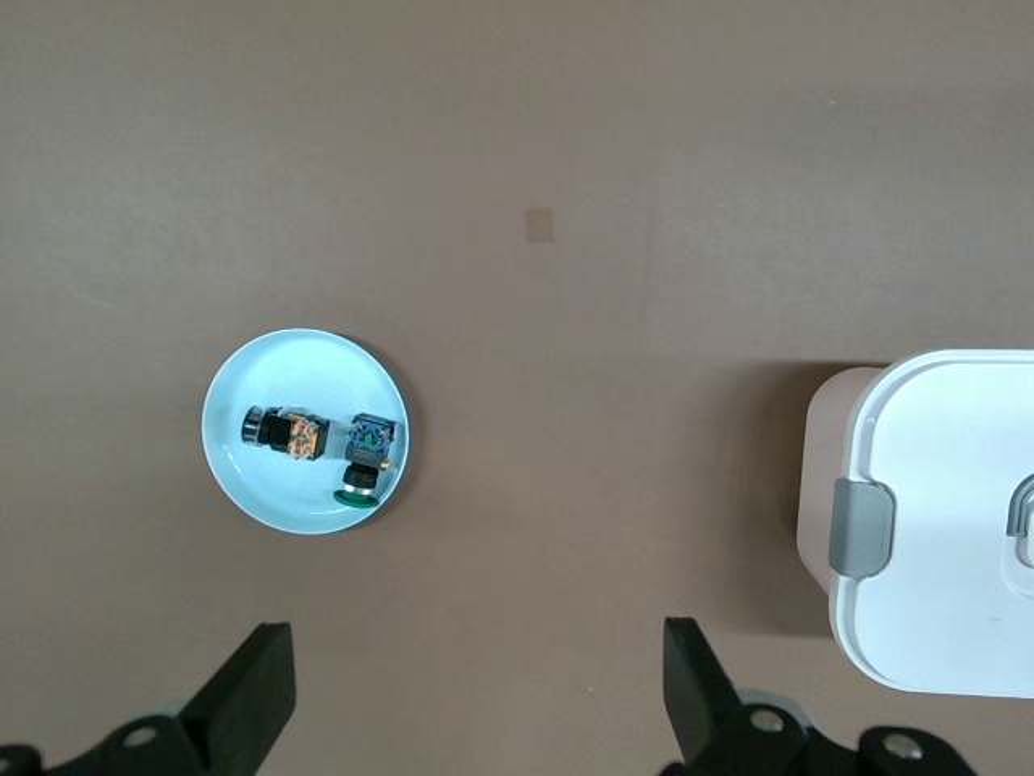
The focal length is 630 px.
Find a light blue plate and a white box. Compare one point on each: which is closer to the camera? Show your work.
Light blue plate: pixel (244, 377), depth ~ 56.4 cm
White box: pixel (945, 535), depth ~ 41.4 cm
Depths: 41.4 < 56.4
Closer: white box
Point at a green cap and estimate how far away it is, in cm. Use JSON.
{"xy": [367, 455], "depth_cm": 54.0}
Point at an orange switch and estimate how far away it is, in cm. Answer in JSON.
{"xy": [288, 434], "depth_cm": 53.9}
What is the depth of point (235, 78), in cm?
53.6
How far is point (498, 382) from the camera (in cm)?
56.0
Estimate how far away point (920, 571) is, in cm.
41.7
